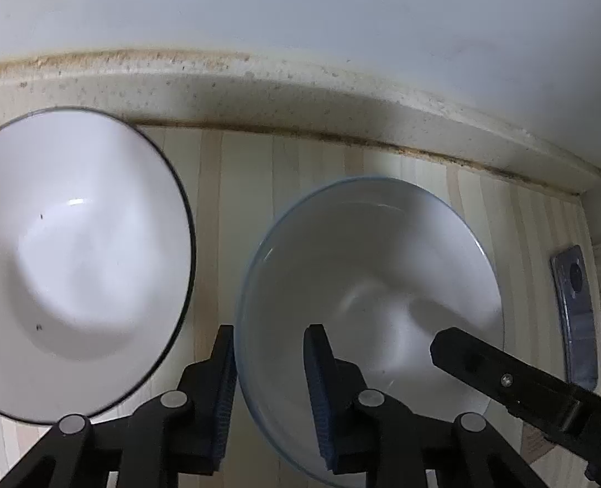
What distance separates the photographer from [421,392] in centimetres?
14.2

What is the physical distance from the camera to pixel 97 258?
0.525 ft

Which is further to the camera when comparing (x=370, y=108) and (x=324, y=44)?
(x=370, y=108)

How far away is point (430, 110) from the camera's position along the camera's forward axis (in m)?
0.214

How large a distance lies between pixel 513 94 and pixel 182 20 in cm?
22.9

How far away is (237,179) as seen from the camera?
0.644 ft

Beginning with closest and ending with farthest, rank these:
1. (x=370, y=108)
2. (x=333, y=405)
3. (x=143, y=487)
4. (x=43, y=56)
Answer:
(x=143, y=487)
(x=333, y=405)
(x=43, y=56)
(x=370, y=108)

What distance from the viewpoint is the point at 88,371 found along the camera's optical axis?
5.41 inches

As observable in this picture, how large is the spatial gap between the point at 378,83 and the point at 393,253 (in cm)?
11.7

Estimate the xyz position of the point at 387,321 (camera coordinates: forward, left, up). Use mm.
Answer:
(157, -42, -37)

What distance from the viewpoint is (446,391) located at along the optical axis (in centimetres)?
13.7

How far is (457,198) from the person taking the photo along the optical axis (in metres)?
0.250

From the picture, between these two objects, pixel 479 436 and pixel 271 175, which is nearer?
pixel 479 436

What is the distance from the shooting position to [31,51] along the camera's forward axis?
13.0cm

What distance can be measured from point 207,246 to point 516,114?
0.259 meters

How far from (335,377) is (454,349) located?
0.074 meters

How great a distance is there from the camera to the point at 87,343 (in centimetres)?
14.7

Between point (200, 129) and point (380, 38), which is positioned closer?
point (380, 38)

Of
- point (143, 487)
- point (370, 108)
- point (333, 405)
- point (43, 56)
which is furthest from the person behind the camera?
point (370, 108)

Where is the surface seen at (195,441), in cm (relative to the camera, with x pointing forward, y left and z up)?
(6.4, 2.2, -4.4)

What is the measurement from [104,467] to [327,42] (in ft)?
0.687

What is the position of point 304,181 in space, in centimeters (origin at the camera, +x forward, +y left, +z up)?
(21.0, -0.3, 3.9)

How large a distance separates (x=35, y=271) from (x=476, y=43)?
0.945 ft
